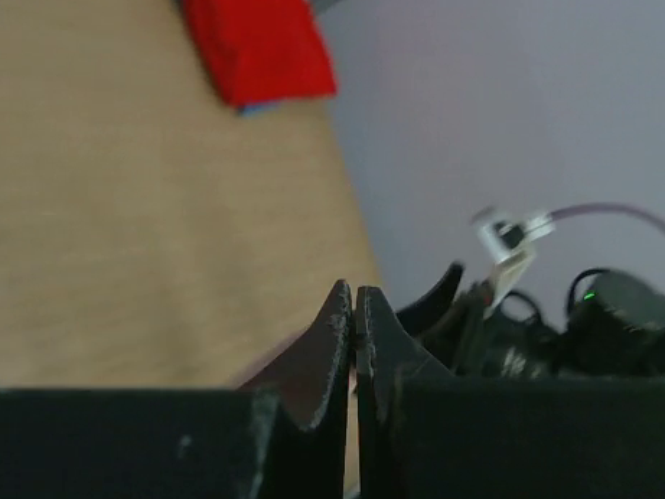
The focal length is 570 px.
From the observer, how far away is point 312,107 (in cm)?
86.5

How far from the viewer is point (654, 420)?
0.03 m

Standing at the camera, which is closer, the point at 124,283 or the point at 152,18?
the point at 124,283

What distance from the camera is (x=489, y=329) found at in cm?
40.5

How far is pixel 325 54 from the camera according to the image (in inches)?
33.45

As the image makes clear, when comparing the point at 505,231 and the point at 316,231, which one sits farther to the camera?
the point at 316,231

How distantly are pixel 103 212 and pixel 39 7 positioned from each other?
201mm

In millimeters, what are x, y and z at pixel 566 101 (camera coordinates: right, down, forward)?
(333, -211, 776)

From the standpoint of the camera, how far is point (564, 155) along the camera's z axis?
788 millimetres

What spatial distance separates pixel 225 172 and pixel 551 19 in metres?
0.51

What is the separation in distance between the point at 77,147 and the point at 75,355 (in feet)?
0.61

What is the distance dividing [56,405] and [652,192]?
83.7cm

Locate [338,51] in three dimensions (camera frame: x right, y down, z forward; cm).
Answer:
(1.0, -34.2, 96.0)

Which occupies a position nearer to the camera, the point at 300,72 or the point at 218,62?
the point at 218,62

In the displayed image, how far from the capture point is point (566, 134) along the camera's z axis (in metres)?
0.78

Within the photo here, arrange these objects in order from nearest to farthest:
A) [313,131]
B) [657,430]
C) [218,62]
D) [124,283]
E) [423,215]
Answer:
[657,430]
[124,283]
[218,62]
[313,131]
[423,215]

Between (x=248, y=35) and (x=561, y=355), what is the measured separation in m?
0.54

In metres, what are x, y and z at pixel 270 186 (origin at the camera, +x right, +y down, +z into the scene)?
(-0.079, -0.081, 0.733)

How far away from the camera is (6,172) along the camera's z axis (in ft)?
1.53

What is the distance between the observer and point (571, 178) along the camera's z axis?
78.8 centimetres

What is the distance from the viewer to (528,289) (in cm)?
84.7

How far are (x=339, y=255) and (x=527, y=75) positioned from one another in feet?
1.25

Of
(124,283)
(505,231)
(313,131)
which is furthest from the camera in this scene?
(313,131)
